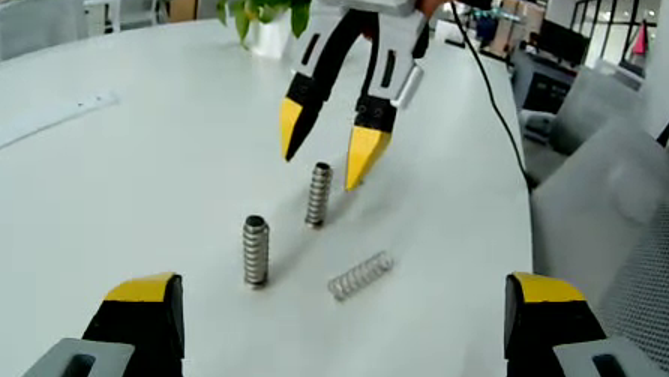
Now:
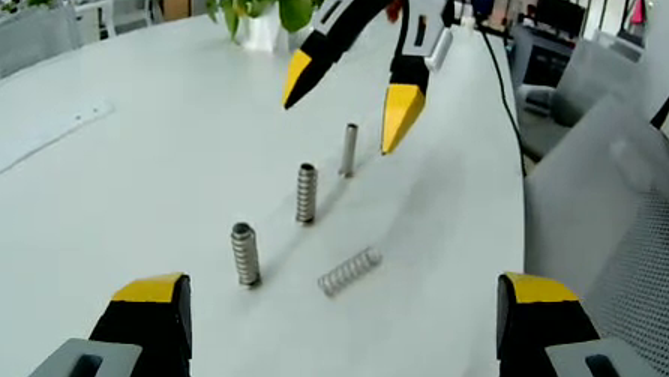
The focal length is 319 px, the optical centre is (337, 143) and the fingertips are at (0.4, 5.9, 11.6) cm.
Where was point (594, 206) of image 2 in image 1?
[599, 222]
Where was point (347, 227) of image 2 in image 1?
[357, 232]
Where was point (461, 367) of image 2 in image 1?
[458, 371]
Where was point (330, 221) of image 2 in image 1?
[340, 225]
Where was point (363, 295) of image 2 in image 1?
[372, 300]
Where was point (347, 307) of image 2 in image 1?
[355, 312]
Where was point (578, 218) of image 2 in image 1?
[583, 234]
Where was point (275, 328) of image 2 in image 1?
[281, 329]
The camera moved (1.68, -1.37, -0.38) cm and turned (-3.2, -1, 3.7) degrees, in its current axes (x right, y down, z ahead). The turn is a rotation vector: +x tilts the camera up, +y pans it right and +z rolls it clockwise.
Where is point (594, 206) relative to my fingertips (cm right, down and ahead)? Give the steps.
In image 1: (599, 222)
Lens distortion: large, but it has little effect on this depth
Corrected for the turn = (599, 222) rotated by (3.2, 1, -3.7) degrees = (610, 187)
Shift in y = 187 - 206 = -19 px
Pixels from centre = 187 - 143 = 44 px
Depth = (focal length × move down - pixels from centre × move ahead) / shift = (319 × (-1.37) - 44 × (-0.38)) / (-19) = (-437.03 - (-16.72)) / (-19) = -420.31 / (-19) = 22.1 cm
Right of the camera ≈ 24.0 cm
Down from the camera ≈ 5.9 cm
Offset = (right, down, depth) - fingertips = (24.0, 5.9, 22.1) - (0.4, 5.9, 11.6) = (23.6, 0.0, 10.5) cm
Between the fingers? no
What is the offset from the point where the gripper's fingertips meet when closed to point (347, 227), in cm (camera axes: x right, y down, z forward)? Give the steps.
In image 1: (357, 232)
Lens distortion: small
Corrected for the turn = (357, 232) rotated by (3.2, 1, -3.7) degrees = (367, 212)
Shift in x = 367 - 347 = 20 px
Pixels from centre = 367 - 337 = 30 px
Depth = (focal length × move right - pixels from centre × move ahead) / shift = (319 × 1.68 - 30 × (-0.38)) / 20 = (535.92 - (-11.4)) / 20 = 547.32 / 20 = 27.4 cm
Right of the camera ≈ 0.9 cm
Down from the camera ≈ 7.4 cm
Offset = (right, down, depth) - fingertips = (0.9, 7.4, 27.4) - (0.4, 5.9, 11.6) = (0.5, 1.5, 15.8) cm
Between the fingers? no
